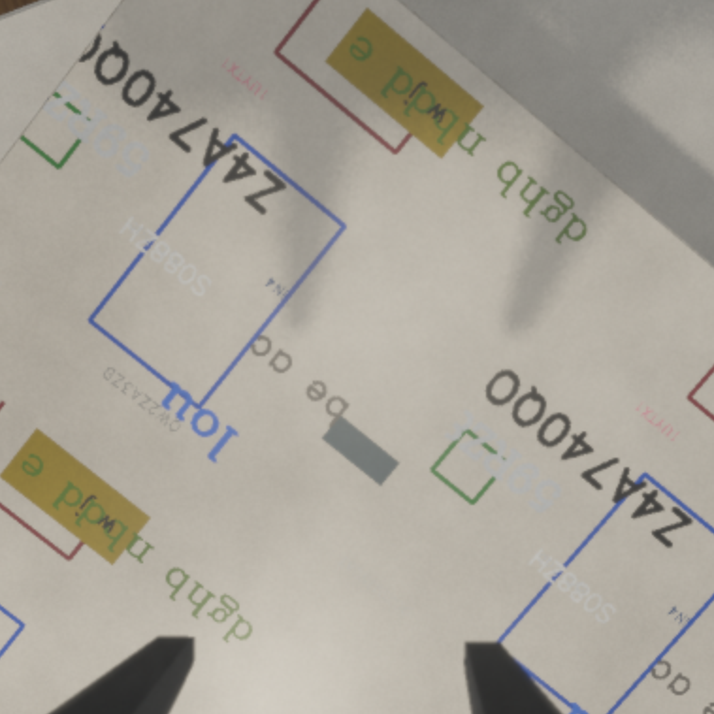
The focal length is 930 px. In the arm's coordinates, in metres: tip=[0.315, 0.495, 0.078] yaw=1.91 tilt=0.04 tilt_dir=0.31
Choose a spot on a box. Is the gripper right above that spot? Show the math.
Box: pixel (317, 445)
Spot straight below the gripper: (353, 517)
Offset right in the picture ≈ -0.009 m
Offset up in the picture ≈ 0.018 m
Picture right, in the arm's axes = (cos(yaw), sin(yaw)) = (cos(1.91), sin(1.91)) = (-0.333, 0.943)
Picture up, in the arm's axes = (-sin(yaw), cos(yaw)) = (-0.943, -0.333)
Move = offset right · picture right + offset up · picture up = -0.009 · (-0.333, 0.943) + 0.018 · (-0.943, -0.333) = (-0.014, -0.014) m
Goal = tip + move = (0.315, 0.495) + (-0.014, -0.014) = (0.301, 0.481) m
Distance to move = √((-0.014)² + (-0.014)²) = 0.01980 m
Lined up (within 0.02 m)? 0.01980 < 0.02, so yes
